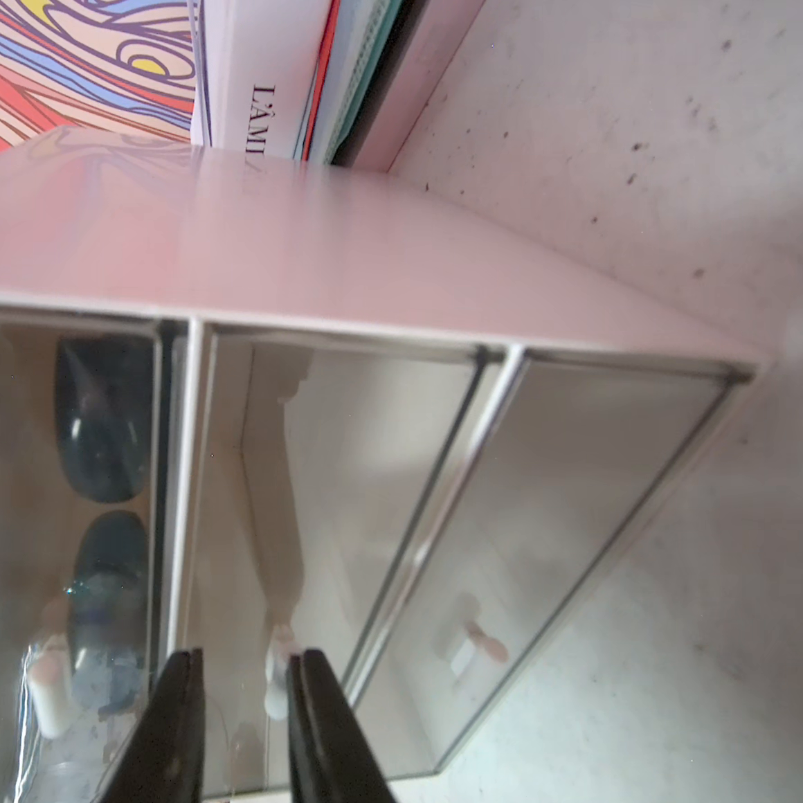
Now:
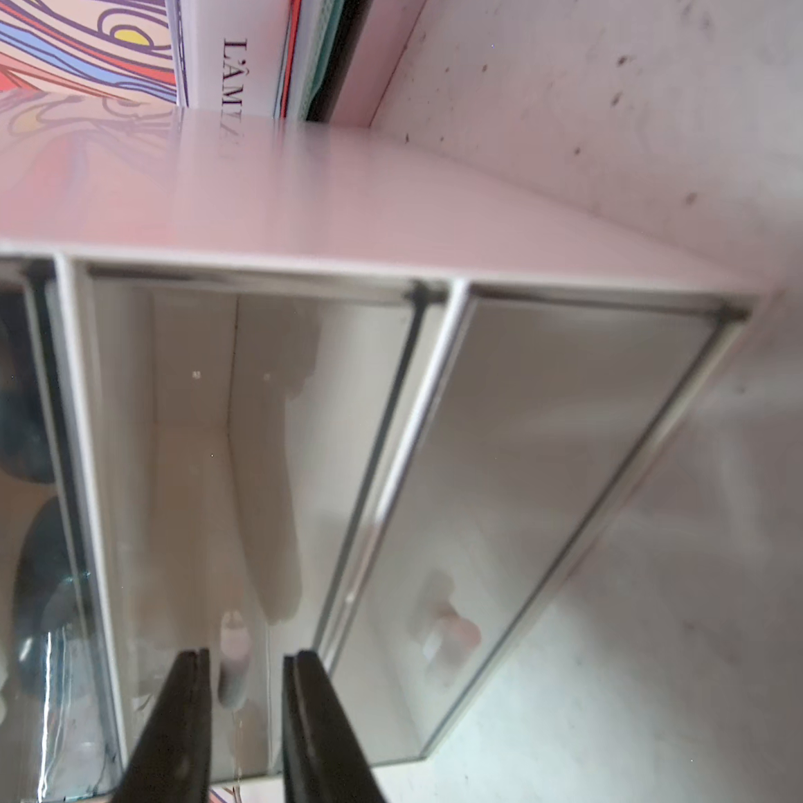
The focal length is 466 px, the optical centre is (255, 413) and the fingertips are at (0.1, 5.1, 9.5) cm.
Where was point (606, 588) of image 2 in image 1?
[621, 612]
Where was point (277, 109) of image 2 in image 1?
[299, 150]
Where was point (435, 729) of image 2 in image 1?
[450, 745]
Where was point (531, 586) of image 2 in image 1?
[551, 610]
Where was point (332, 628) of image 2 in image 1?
[367, 651]
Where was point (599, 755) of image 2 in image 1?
[613, 766]
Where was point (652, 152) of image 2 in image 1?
[664, 230]
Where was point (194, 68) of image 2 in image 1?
[223, 110]
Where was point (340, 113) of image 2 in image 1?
[363, 159]
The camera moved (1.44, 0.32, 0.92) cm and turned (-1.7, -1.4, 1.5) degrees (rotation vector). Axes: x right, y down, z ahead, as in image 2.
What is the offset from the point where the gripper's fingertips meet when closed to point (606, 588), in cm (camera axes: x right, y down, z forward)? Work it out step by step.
In image 1: (621, 612)
Lens distortion: small
With the camera's turn undone = (621, 612) rotated by (1.7, 1.4, -1.5) degrees = (640, 590)
Shift in x = 640 - 606 = 34 px
Pixels from centre = 640 - 255 = 385 px
Depth = (focal length * move right - pixels from centre * move ahead) / shift = (466 * 1.44 - 385 * 0.92) / 34 = (671.04 - 354.2) / 34 = 316.84 / 34 = 9.3 cm
Right of the camera ~ 7.1 cm
Down from the camera ~ 3.3 cm
From the fingertips = (right, down, depth) - fingertips = (7.1, 3.3, 9.3) - (0.1, 5.1, 9.5) = (7.0, -1.8, -0.2) cm
Between the fingers? no
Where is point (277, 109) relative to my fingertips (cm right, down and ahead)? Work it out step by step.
In image 1: (299, 150)
Lens distortion: small
With the camera's turn undone = (299, 150) rotated by (1.7, 1.4, -1.5) degrees = (304, 130)
Shift in x = 304 - 277 = 27 px
Pixels from centre = 304 - 255 = 49 px
Depth = (focal length * move right - pixels from centre * move ahead) / shift = (466 * 1.44 - 49 * 0.92) / 27 = (671.04 - 45.08) / 27 = 625.96 / 27 = 23.2 cm
Right of the camera ~ 1.2 cm
Down from the camera ~ -14.1 cm
From the fingertips = (right, down, depth) - fingertips = (1.2, -14.1, 23.2) - (0.1, 5.1, 9.5) = (1.1, -19.2, 13.7) cm
Between the fingers? no
